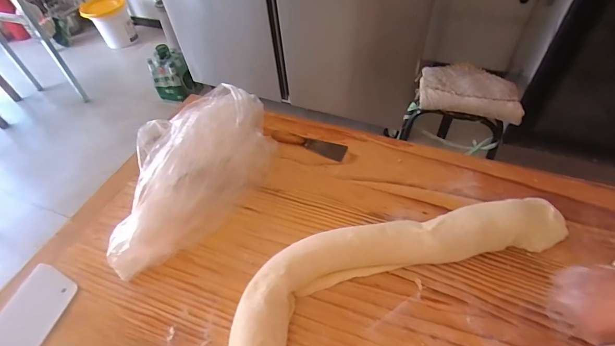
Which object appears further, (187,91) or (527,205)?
(187,91)

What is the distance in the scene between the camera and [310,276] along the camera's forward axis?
50.9cm

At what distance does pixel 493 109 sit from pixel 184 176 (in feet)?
3.012

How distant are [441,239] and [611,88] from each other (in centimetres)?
91.2

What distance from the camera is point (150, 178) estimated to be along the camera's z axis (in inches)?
23.40

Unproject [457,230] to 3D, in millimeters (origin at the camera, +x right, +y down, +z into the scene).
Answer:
(239, 91, 528)

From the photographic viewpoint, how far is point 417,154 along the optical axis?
68.6 centimetres

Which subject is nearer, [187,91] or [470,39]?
[470,39]

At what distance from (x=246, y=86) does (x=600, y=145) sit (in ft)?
6.208

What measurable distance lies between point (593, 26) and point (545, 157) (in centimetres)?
44.6

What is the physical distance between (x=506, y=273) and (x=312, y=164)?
38.4 centimetres

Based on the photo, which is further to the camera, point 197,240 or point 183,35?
point 183,35

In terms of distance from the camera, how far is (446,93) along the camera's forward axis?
1.060 metres

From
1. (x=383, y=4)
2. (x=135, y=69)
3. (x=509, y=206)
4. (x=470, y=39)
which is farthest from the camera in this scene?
(x=135, y=69)

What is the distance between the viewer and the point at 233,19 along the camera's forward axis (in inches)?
81.67

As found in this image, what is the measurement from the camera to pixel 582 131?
108.9cm

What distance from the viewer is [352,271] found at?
0.529m

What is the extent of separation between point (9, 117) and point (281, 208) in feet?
7.499

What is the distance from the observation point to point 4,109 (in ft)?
6.571

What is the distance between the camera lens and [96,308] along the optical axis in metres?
0.518

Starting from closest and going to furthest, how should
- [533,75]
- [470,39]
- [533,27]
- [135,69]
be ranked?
1. [533,75]
2. [533,27]
3. [470,39]
4. [135,69]

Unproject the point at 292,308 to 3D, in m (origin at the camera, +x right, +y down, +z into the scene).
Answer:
(-0.022, 0.201, 0.493)

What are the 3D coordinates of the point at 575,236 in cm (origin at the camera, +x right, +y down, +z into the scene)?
(43.7, 10.4, 54.1)
